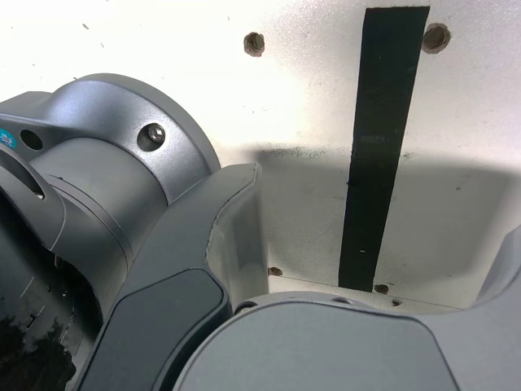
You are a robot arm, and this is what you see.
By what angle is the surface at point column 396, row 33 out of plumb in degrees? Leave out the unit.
90

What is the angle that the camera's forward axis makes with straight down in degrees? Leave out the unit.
41

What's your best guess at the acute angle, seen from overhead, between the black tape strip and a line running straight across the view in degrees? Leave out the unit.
85

